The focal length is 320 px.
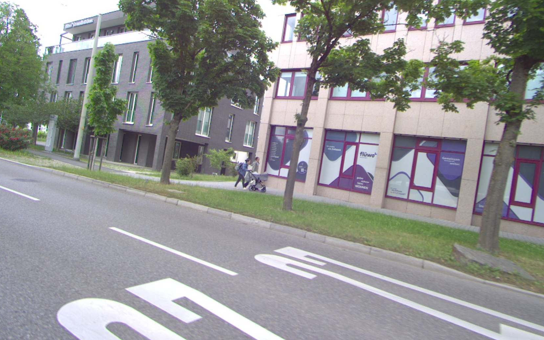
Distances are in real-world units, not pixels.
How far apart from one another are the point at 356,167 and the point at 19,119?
31788mm

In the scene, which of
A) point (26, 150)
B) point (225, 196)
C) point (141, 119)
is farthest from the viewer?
point (141, 119)

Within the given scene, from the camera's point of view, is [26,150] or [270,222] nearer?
[270,222]

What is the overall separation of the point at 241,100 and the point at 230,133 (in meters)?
19.7

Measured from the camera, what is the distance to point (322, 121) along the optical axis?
17565 millimetres

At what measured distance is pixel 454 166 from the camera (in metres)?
14.1

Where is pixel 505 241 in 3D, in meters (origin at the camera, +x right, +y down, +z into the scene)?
(6.67, 1.96, 9.05)

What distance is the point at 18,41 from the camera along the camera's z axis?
22207 millimetres

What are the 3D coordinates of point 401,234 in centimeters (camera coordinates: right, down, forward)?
(340, 163, 841)

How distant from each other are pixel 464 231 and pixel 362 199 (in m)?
6.44

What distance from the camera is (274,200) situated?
12.0m

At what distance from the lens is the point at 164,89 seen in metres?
12.8

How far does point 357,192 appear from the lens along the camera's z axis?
16529 millimetres

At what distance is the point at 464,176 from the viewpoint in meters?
13.4

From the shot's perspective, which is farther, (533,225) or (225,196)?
(533,225)

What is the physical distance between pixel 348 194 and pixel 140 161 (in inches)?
800

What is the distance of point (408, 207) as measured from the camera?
15.0 metres

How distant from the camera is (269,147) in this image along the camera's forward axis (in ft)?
65.6

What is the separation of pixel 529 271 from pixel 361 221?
418 cm

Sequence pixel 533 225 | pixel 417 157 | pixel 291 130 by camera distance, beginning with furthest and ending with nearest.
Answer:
pixel 291 130 > pixel 417 157 > pixel 533 225

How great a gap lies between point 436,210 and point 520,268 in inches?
344

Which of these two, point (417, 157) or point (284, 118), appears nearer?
point (417, 157)

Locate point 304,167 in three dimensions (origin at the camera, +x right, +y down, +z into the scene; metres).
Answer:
(1.88, -0.13, 18.46)
